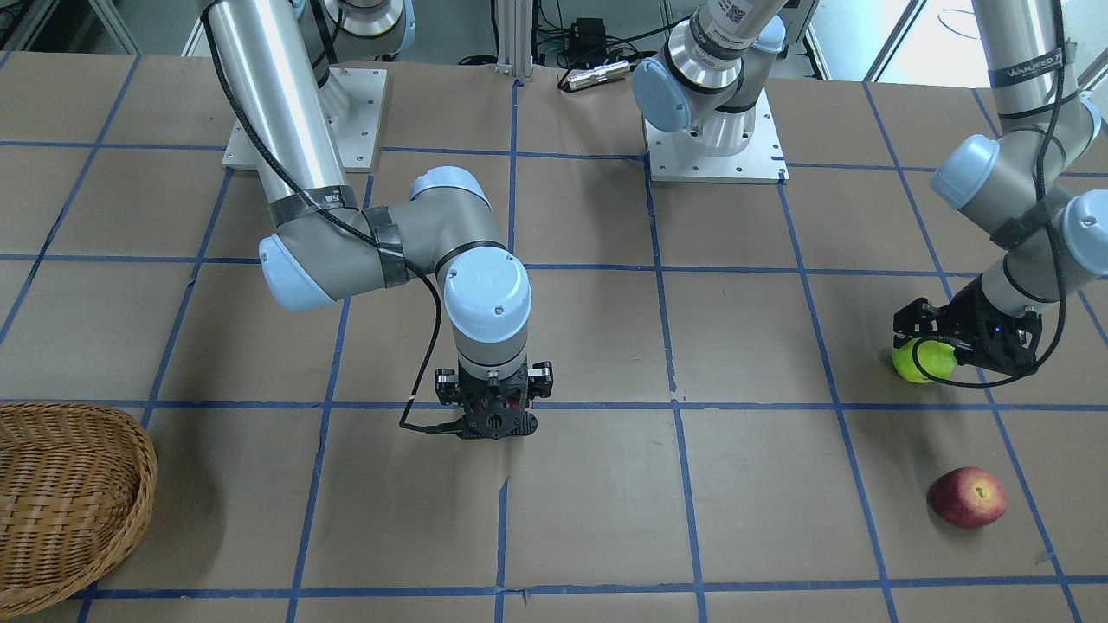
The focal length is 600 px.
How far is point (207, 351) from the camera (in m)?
0.873
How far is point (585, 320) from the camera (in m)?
0.927
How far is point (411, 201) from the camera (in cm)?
58.5
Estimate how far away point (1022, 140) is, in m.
0.660
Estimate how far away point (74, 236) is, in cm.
95.7
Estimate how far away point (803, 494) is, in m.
0.808
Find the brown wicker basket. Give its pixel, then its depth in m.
(78, 480), 0.758 m
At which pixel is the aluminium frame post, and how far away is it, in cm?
(515, 18), 108.9 cm
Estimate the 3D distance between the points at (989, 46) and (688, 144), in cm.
49.0
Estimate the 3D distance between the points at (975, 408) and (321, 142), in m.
0.938
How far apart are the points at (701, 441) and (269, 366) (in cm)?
62.2
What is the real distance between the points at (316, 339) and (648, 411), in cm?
49.8
